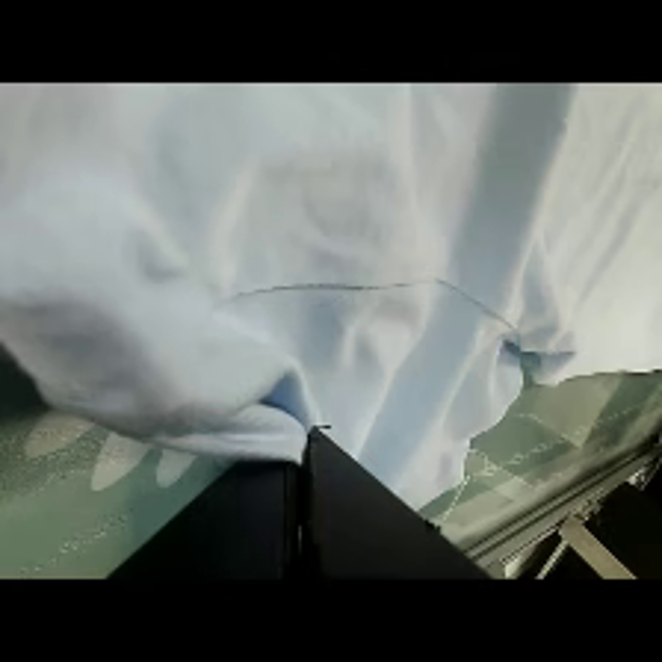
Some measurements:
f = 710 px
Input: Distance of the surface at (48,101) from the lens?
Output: ~10.6 cm
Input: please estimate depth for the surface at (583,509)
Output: ~56.7 cm
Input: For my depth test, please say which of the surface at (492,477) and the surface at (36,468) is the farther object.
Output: the surface at (492,477)
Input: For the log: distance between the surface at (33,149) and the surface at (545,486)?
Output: ~45.2 cm
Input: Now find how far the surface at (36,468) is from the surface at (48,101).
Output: ~7.6 cm
